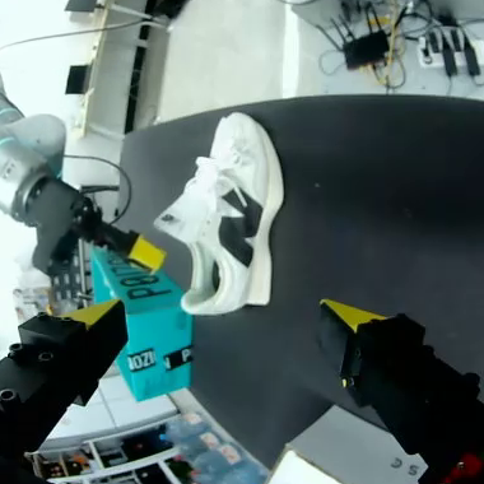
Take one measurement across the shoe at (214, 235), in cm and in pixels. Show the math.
True size ~ 28.3 cm
Edges: (204, 314), (232, 113)
Size in the image = sqrt((232 - 204)**2 + (314 - 113)**2) = 203 px
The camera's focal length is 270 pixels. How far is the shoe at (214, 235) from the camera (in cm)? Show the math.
Depth = focal length * true size / size in the image = 270 * 28.3 / 203 = 37.6 cm
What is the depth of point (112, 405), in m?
2.316
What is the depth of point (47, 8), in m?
2.127
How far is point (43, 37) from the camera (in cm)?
218.9
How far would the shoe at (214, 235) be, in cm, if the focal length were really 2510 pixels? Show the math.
Depth = focal length * true size / size in the image = 2510 * 28.3 / 203 = 349.9 cm
